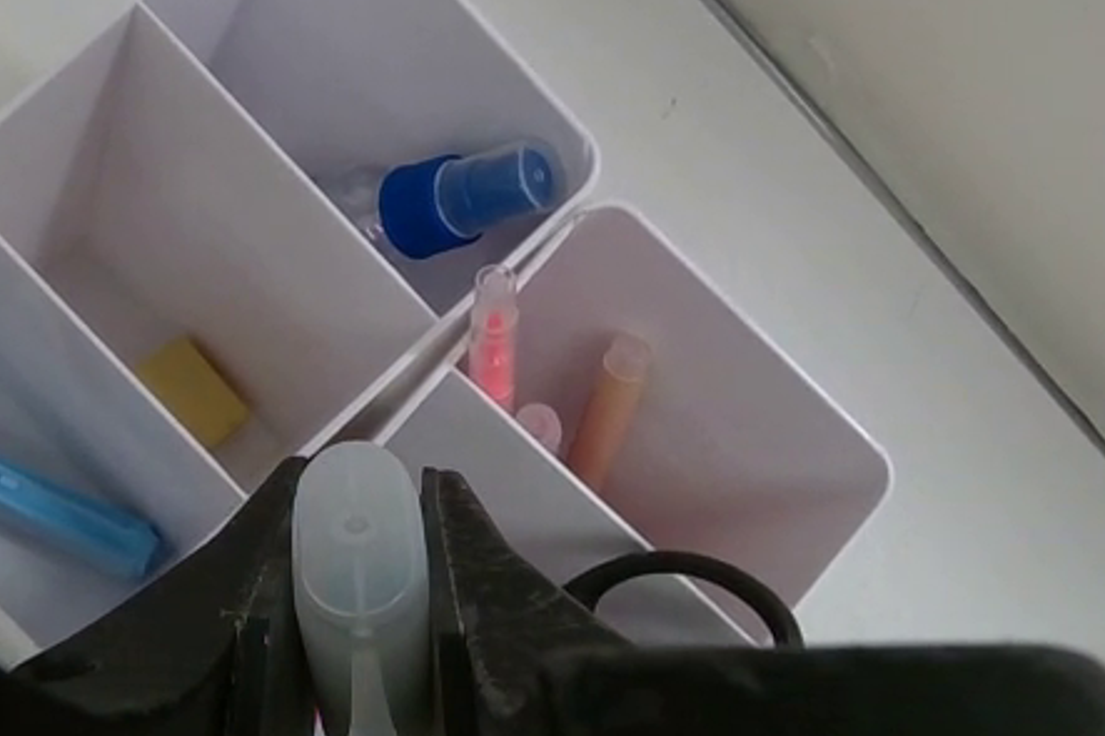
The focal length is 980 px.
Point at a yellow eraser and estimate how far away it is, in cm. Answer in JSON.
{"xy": [193, 387], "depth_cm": 28.4}
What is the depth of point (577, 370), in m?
0.244
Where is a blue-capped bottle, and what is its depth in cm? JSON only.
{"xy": [460, 200], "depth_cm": 22.2}
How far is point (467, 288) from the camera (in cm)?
23.2
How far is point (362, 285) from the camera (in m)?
0.213
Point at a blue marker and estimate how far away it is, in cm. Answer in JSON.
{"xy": [1, 492], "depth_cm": 24.7}
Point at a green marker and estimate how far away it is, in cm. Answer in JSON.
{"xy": [362, 679], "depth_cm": 10.5}
